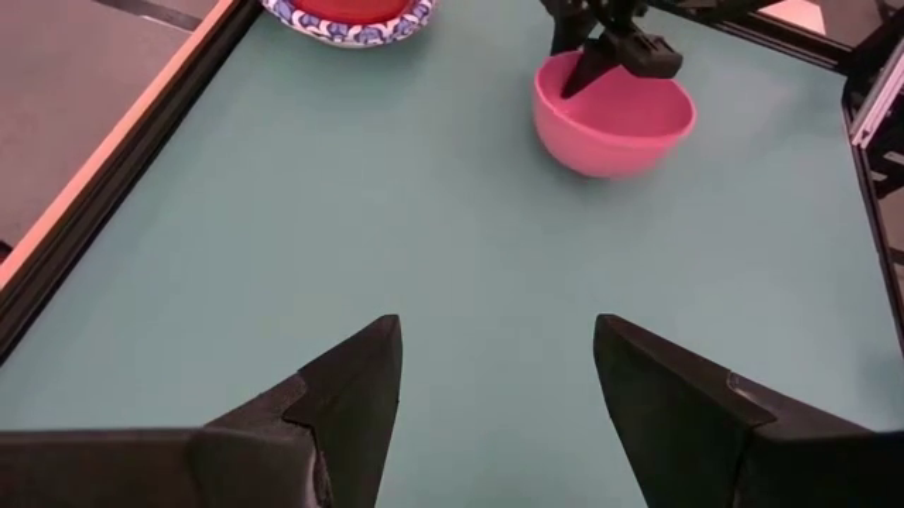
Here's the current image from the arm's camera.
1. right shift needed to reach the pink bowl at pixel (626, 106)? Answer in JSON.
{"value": true}
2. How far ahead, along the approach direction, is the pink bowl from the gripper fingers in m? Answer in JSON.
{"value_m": 0.394}
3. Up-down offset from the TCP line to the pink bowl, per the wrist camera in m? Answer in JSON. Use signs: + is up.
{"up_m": 0.042}
